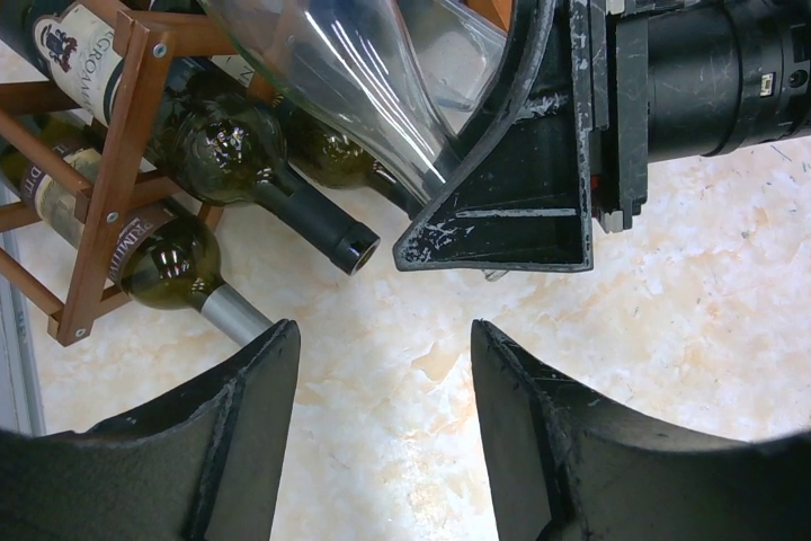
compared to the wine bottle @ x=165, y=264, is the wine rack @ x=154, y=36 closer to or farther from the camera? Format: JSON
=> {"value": "closer"}
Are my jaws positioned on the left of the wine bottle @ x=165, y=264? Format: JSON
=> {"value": false}
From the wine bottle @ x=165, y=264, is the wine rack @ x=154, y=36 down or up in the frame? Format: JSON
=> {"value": "up"}
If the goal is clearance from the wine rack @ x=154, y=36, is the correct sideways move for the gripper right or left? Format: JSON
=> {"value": "right"}
